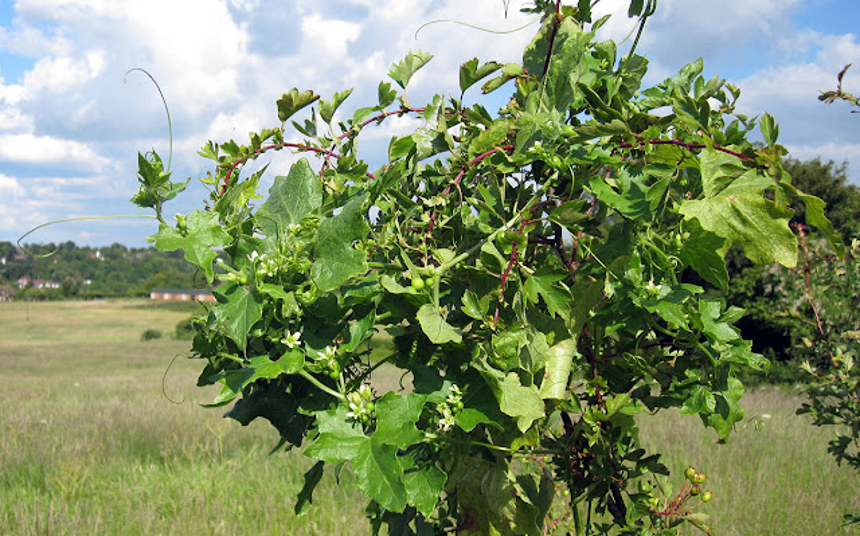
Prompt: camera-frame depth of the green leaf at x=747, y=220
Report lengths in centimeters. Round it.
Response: about 59 cm

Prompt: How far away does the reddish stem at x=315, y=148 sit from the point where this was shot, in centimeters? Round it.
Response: about 77 cm

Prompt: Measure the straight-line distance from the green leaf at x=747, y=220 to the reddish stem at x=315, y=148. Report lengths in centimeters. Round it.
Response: about 41 cm

